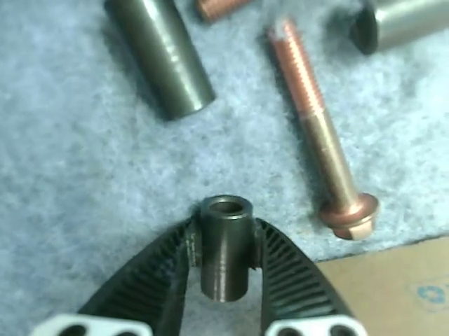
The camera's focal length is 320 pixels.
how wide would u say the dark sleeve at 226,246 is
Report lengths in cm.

Probably around 2cm.

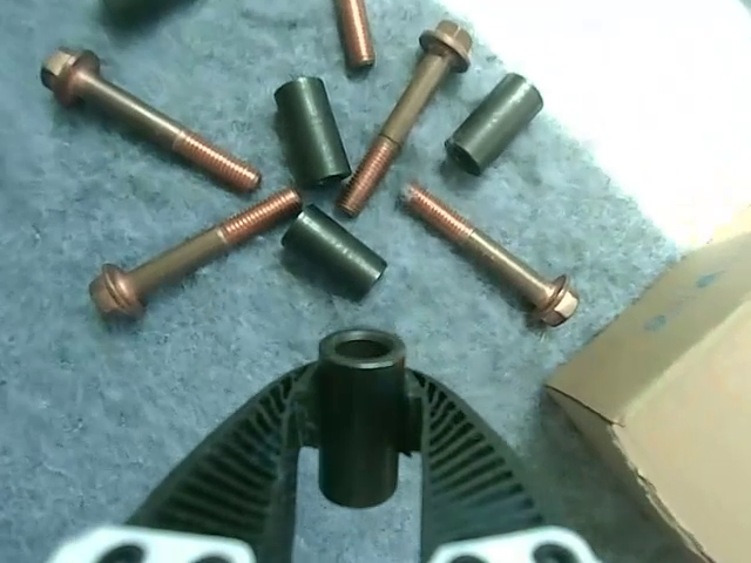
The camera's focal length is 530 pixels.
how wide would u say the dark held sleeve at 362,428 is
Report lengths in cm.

Probably around 2cm.

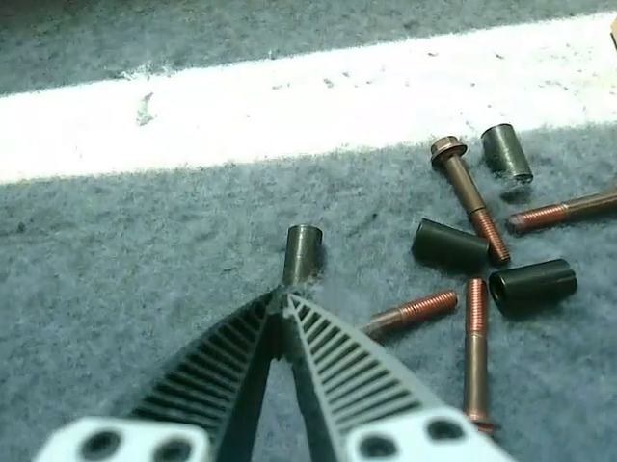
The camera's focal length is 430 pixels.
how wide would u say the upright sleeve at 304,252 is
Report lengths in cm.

Probably around 2cm.

